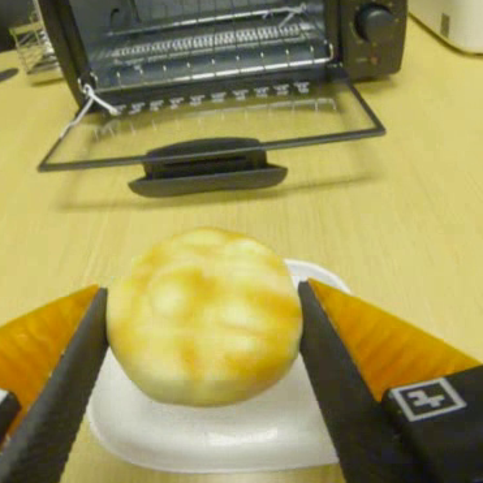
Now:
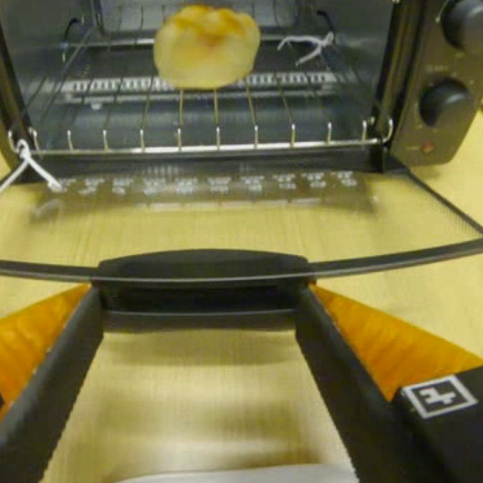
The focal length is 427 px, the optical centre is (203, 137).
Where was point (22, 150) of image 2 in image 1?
[88, 91]
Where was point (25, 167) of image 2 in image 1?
[91, 102]
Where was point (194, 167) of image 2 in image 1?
[202, 88]
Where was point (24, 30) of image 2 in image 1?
[82, 10]
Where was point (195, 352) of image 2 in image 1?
[204, 192]
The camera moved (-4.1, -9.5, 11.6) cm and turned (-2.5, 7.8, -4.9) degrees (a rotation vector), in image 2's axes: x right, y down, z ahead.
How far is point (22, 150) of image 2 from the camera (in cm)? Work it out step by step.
Same point in image 1: (88, 91)
Lens distortion: too large to triangulate
Depth by eye ~ 27.0 cm
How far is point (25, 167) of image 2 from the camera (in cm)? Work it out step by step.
Same point in image 1: (91, 102)
Lens distortion: too large to triangulate
Depth by eye ~ 27.5 cm
